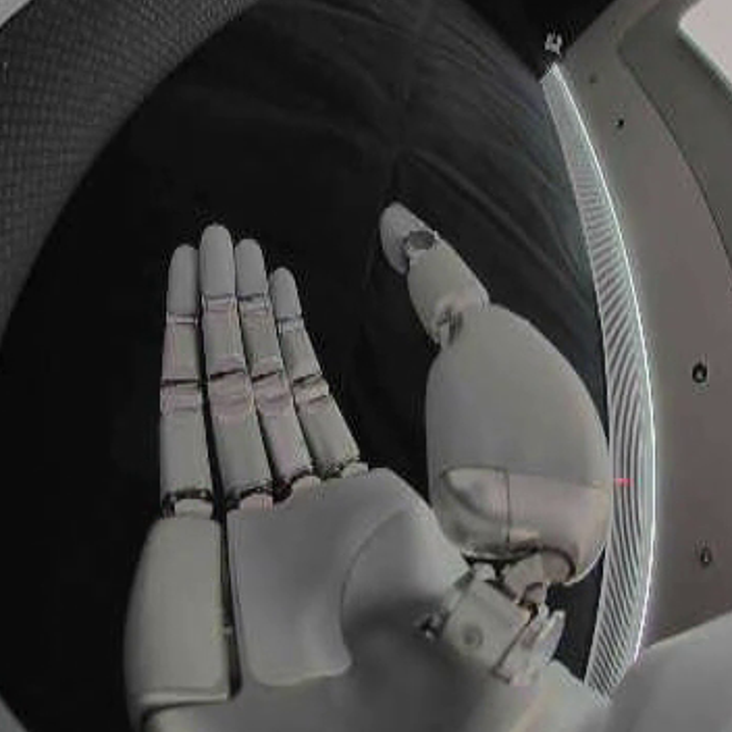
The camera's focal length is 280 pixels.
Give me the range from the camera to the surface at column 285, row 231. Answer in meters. 0.611
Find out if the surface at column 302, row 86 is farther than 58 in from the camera no
